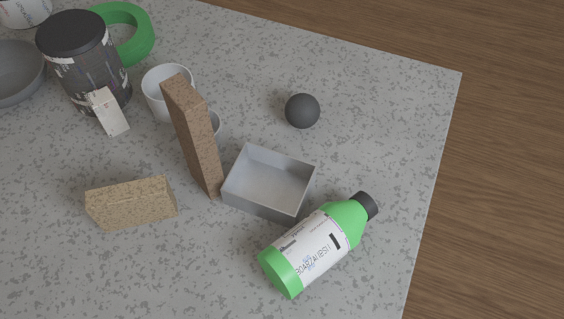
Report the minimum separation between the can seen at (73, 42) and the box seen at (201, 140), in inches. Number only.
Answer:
5.3
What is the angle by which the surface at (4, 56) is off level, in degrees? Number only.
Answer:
42
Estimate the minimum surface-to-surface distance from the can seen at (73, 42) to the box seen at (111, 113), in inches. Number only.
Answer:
0.2
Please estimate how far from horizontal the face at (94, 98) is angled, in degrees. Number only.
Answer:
0
